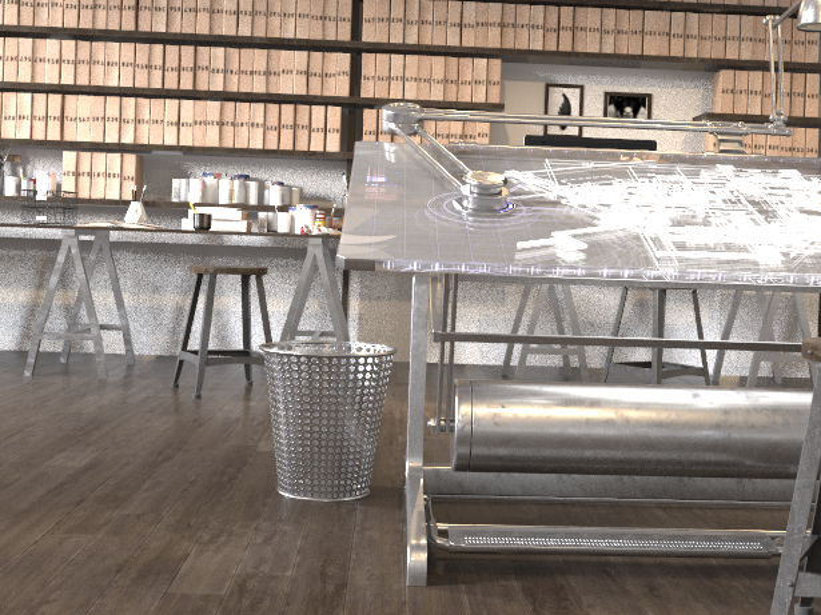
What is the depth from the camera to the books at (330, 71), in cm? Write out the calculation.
Edges: (330, 51), (329, 95)
Actual size across the view ≈ 22.0 cm
Size in pixels = sqrt((330 - 329)^2 + (95 - 51)^2) = 44 px
Focal length ≈ 1180 px
Distance from the camera = focal length * actual size / size in pixels = 1180 * 22.0 / 44 = 590.0 cm
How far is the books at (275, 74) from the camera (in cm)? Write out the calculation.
Edges: (275, 49), (271, 93)
Actual size across the view ≈ 21.9 cm
Size in pixels = sqrt((275 - 271)^2 + (93 - 49)^2) = 44 px
Distance from the camera = focal length * actual size / size in pixels = 1180 * 21.9 / 44 = 587.3 cm
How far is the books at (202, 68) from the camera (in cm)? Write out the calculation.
Edges: (203, 46), (201, 90)
Actual size across the view ≈ 22.2 cm
Size in pixels = sqrt((203 - 201)^2 + (90 - 46)^2) = 44 px
Distance from the camera = focal length * actual size / size in pixels = 1180 * 22.2 / 44 = 595.4 cm
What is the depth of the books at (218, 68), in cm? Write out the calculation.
Edges: (218, 46), (216, 90)
Actual size across the view ≈ 22.0 cm
Size in pixels = sqrt((218 - 216)^2 + (90 - 46)^2) = 44 px
Distance from the camera = focal length * actual size / size in pixels = 1180 * 22.0 / 44 = 590.0 cm
